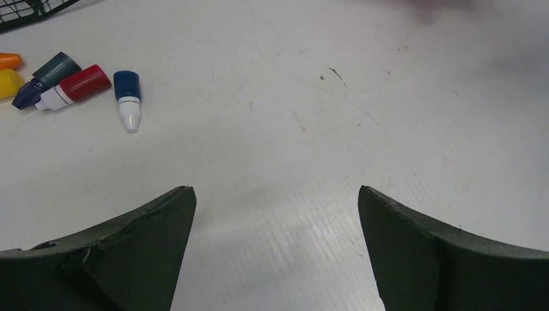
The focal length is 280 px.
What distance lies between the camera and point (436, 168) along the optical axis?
0.260 meters

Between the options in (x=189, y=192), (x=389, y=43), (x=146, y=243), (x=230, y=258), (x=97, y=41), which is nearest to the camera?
(x=146, y=243)

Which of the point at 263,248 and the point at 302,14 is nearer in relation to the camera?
the point at 263,248

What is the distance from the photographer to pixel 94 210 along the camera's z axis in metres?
0.219

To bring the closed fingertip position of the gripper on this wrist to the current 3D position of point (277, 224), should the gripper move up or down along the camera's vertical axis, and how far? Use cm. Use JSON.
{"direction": "down", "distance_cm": 3.5}

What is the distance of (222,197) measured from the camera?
0.763ft

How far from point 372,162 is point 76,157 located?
255mm

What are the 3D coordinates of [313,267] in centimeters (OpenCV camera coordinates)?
(2.8, 8.6, 22.1)

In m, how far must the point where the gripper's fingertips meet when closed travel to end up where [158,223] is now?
0.062

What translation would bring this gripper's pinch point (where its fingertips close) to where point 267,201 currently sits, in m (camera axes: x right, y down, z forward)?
(-0.008, 0.017, 0.086)

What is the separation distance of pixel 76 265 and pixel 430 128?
0.293m

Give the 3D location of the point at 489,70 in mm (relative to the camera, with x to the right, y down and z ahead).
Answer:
(233, -97, 308)

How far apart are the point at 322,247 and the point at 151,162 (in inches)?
6.23

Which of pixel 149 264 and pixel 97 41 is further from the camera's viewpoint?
pixel 97 41

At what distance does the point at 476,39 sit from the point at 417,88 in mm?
113

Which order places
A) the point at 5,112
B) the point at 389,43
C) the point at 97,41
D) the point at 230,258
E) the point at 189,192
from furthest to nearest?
the point at 389,43 → the point at 97,41 → the point at 5,112 → the point at 230,258 → the point at 189,192

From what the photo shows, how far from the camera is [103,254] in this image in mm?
72

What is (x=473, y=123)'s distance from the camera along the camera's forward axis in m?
0.282

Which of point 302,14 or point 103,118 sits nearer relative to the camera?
point 103,118

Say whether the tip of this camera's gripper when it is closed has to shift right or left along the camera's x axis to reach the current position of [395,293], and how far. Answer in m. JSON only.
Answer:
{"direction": "right", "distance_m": 0.044}

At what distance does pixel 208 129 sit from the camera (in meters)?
0.251

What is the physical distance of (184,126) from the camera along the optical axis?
25.0 centimetres

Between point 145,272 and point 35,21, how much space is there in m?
0.309

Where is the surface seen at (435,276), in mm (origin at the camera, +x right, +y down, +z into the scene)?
(43, 32, 76)

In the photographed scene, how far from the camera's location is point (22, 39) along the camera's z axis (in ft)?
0.864

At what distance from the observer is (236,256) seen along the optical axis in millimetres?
218

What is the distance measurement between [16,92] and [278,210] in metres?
0.247
